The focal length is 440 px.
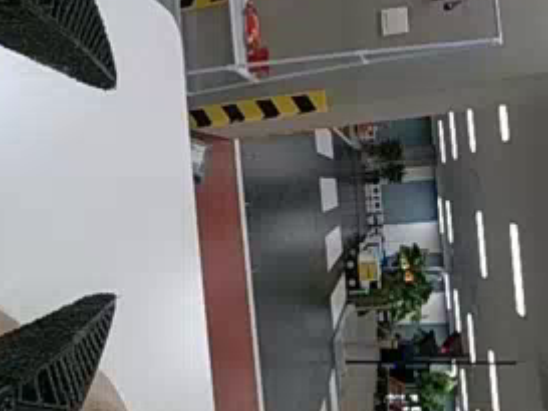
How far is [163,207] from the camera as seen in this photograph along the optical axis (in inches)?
21.55

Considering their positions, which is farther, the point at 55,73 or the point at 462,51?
the point at 462,51

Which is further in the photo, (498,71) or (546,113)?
(546,113)

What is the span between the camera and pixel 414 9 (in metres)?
2.015

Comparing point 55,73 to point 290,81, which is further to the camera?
point 290,81

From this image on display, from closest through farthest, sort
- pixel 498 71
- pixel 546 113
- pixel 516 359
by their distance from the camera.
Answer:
1. pixel 498 71
2. pixel 546 113
3. pixel 516 359

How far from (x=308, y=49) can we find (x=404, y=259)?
7.845 meters

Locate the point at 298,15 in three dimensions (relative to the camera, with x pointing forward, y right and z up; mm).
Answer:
(2172, 122, 971)

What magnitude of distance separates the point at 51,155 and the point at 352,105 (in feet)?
6.449

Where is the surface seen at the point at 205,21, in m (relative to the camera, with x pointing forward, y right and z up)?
(2.291, -0.364, 0.987)

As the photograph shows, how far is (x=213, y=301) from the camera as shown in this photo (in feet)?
8.618

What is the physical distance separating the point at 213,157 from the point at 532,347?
5189 mm

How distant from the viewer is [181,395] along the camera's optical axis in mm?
558

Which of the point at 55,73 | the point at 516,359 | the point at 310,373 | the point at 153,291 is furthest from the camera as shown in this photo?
the point at 516,359

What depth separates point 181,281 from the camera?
577 mm

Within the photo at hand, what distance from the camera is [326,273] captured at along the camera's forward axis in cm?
664.9

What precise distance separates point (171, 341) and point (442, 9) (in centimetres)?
202.2

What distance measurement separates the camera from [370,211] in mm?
10360

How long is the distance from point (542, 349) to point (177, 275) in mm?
6060

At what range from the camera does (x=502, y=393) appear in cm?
750.5

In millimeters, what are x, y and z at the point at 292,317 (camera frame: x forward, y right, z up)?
(4437, 184, -1134)

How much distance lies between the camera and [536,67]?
187.7 centimetres

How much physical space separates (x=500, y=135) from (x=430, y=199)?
3.925 metres
